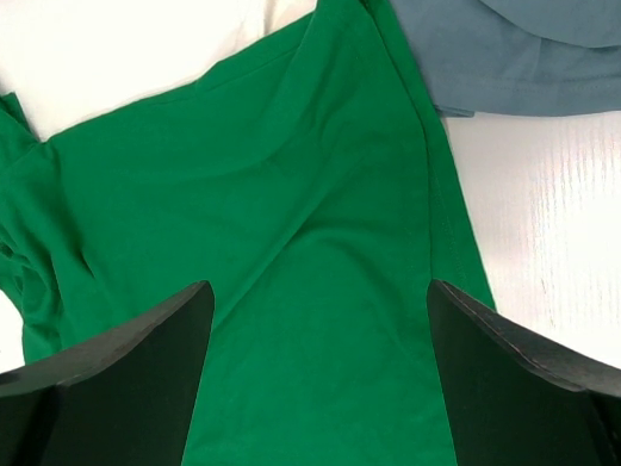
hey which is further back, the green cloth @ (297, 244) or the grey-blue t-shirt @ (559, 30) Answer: The green cloth
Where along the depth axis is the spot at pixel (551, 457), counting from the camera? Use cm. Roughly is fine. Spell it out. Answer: Seven centimetres
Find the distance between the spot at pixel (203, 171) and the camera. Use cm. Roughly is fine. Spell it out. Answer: Forty centimetres
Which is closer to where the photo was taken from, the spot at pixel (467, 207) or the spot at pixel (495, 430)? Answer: The spot at pixel (495, 430)
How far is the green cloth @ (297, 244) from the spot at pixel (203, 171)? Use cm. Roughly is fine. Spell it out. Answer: Eleven centimetres
